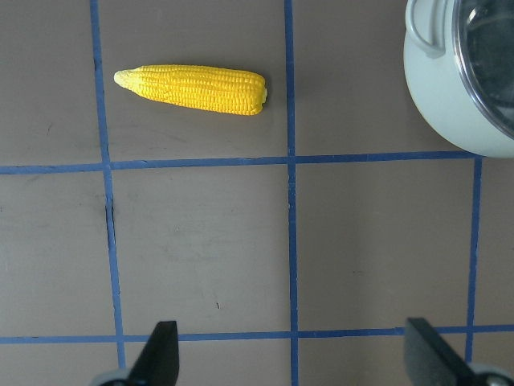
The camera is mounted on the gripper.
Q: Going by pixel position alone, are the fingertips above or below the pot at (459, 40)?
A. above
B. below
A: B
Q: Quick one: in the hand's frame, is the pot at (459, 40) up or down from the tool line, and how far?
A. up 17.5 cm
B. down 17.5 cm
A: A
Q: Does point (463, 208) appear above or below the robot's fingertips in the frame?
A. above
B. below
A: A
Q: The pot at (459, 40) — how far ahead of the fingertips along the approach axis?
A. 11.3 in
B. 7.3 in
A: B
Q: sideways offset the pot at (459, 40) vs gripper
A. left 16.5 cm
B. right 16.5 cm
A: B
